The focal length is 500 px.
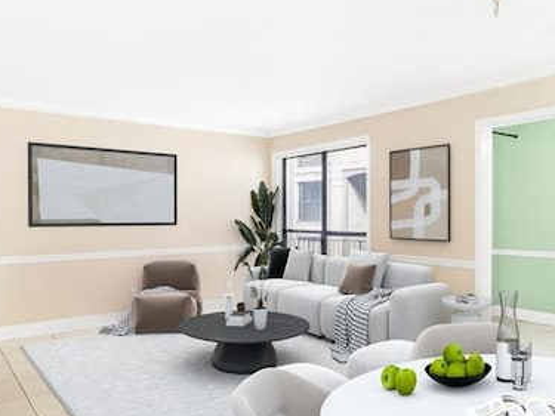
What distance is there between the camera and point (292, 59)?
4113 millimetres

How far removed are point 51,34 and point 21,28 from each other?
0.18 meters

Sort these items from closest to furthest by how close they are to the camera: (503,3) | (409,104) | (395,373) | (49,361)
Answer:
(395,373) → (503,3) → (49,361) → (409,104)

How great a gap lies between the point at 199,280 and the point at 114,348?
5.83 ft

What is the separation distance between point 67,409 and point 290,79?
3198 millimetres

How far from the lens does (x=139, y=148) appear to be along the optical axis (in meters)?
6.48

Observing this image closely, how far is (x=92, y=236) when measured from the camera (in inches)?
243

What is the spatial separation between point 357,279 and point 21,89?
385 centimetres

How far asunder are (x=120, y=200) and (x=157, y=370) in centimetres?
272

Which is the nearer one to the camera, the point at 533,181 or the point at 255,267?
the point at 533,181

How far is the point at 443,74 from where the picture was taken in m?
4.49

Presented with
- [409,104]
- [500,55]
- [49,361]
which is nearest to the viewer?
[500,55]

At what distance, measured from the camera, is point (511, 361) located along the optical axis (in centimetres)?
174

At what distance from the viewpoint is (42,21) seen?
345 centimetres

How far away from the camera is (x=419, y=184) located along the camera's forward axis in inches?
208

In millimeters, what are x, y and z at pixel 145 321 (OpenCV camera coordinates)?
(-1398, 1229, 5520)

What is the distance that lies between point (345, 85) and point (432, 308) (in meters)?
2.29

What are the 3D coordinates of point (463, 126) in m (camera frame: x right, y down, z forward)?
(1.85, -0.80, 4.86)

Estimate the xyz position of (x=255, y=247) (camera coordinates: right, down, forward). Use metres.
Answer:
(-0.30, 0.57, 7.19)

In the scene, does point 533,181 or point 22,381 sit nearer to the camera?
point 22,381

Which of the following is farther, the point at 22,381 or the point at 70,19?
the point at 22,381

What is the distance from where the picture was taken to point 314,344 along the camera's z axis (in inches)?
196

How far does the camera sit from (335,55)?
3979 mm
